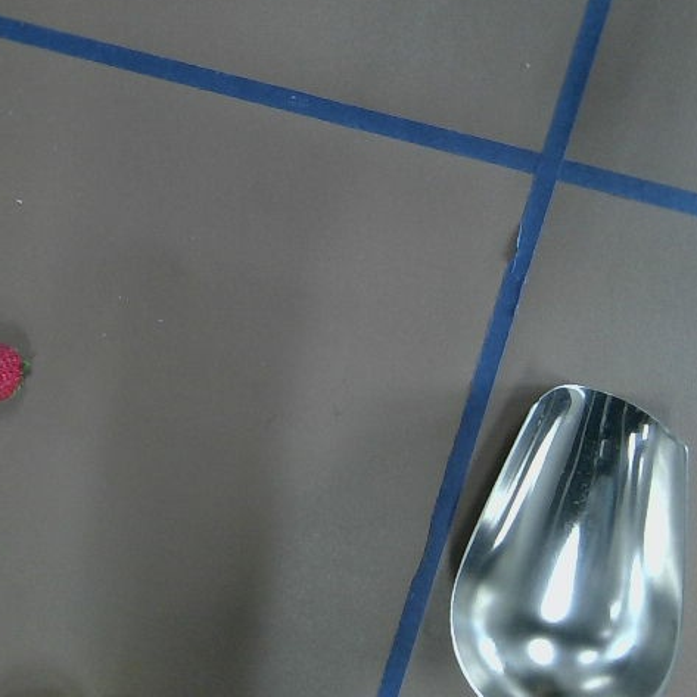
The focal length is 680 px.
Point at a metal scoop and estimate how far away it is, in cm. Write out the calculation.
Position in the image: (566, 609)
Endpoints: (472, 539), (682, 547)
Apparent span = √((682 - 472)² + (547 - 539)²) = 210 px
Real span ≈ 9.2 cm
Depth = focal length × real span / apparent span = 680 × 9.2 / 210 = 29.8 cm
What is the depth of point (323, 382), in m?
0.329
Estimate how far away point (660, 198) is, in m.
0.311
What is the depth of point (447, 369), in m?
0.324
